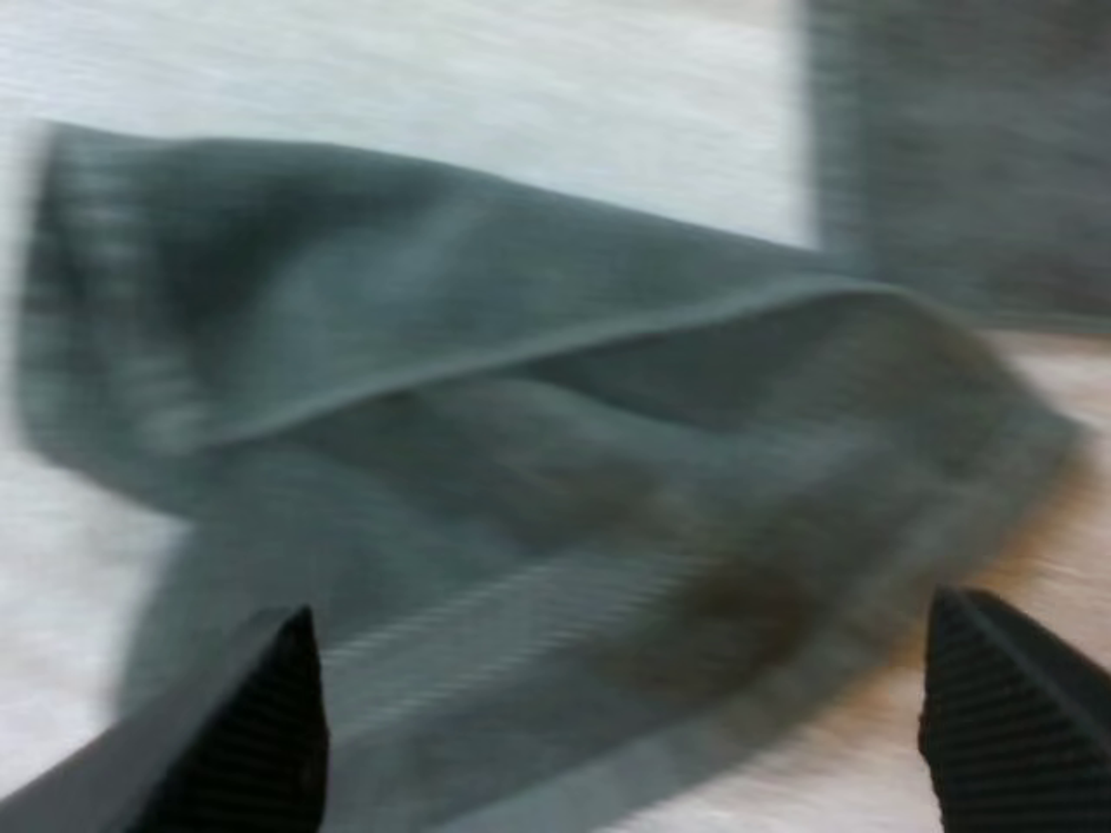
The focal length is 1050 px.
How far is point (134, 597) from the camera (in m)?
0.328
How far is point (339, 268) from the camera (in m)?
0.334
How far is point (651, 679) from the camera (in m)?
0.298
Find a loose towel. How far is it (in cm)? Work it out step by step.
Position in the image: (521, 467)
Edges: (41, 454), (974, 567)
Apparent size = √((974 − 41)² + (567 − 454)²) = 940 px
Real size ≈ 28.5 cm
Depth = focal length × real size / apparent size = 1050 × 28.5 / 940 = 31.8 cm
